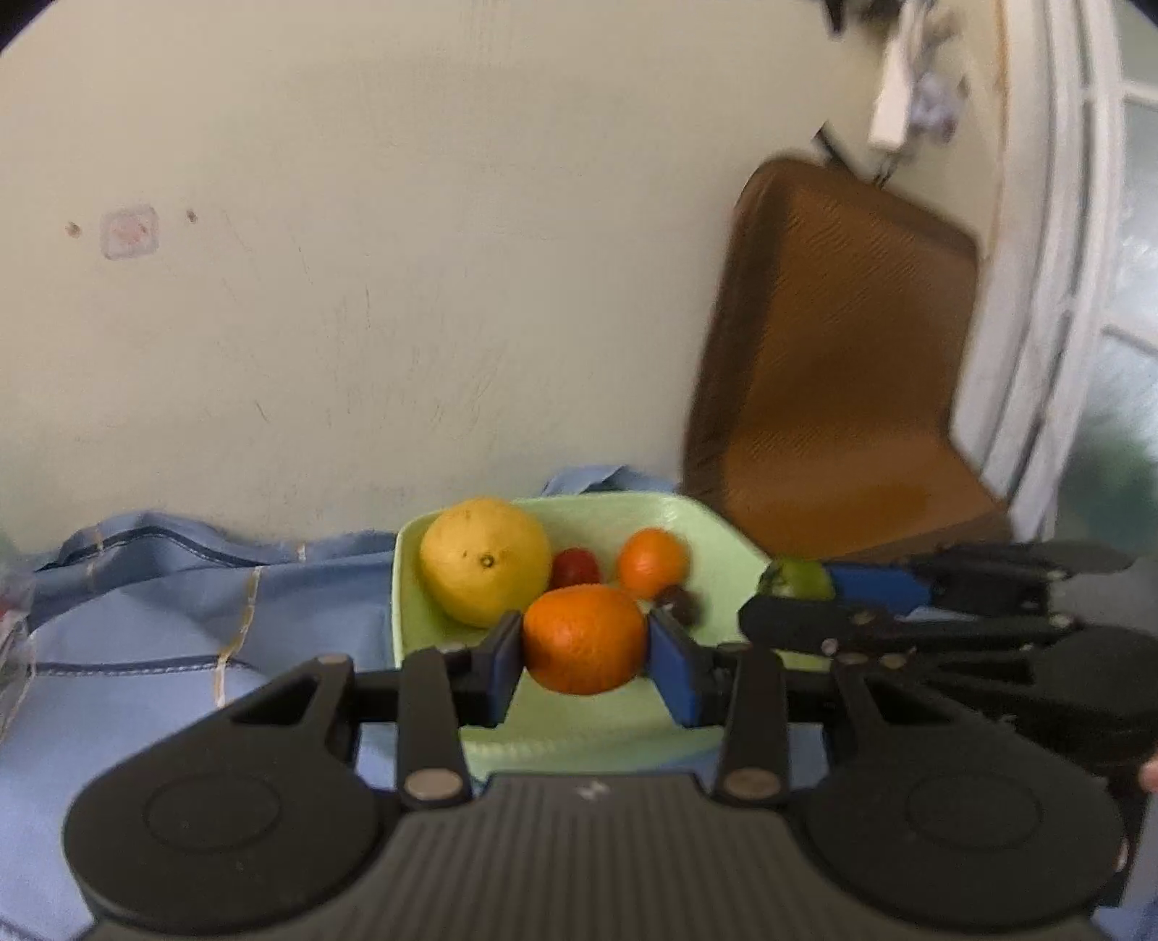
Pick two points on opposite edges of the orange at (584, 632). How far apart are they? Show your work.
True span ≈ 2.9 cm
Edge pixels: (584, 584), (584, 694)
Apparent span = 694 - 584 = 110 px
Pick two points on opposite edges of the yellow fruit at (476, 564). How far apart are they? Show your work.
True span ≈ 6.2 cm
Edge pixels: (428, 589), (543, 530)
Apparent span = √((543 - 428)² + (589 - 530)²) = 129 px
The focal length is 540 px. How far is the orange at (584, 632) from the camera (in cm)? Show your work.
Distance = focal length · true span / apparent span = 540 · 2.9 / 110 = 14.2 cm
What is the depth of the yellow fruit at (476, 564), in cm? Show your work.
Distance = focal length · true span / apparent span = 540 · 6.2 / 129 = 26.0 cm
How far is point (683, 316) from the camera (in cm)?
33.2
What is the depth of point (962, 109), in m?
0.251
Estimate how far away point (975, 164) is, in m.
0.373
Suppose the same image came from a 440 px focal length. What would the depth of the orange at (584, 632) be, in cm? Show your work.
Distance = focal length · true span / apparent span = 440 · 2.9 / 110 = 11.6 cm
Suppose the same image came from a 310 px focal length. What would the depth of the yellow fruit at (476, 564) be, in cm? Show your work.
Distance = focal length · true span / apparent span = 310 · 6.2 / 129 = 14.9 cm
